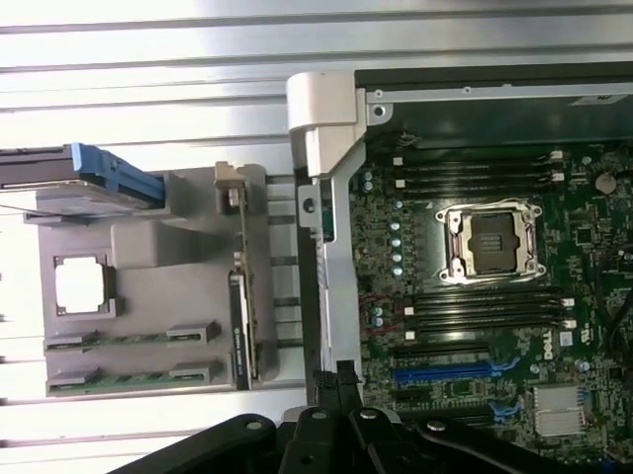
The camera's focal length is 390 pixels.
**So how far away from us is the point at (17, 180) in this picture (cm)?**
Approx. 22.1 centimeters.

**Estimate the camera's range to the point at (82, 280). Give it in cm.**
Approx. 35.2 centimeters.

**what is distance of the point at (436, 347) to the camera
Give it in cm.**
Approx. 36.0 centimeters.

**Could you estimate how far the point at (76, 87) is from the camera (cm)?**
Approx. 37.9 centimeters.

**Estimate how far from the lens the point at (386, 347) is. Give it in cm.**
Approx. 36.0 centimeters.

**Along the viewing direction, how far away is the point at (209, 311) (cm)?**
Approx. 36.7 centimeters.

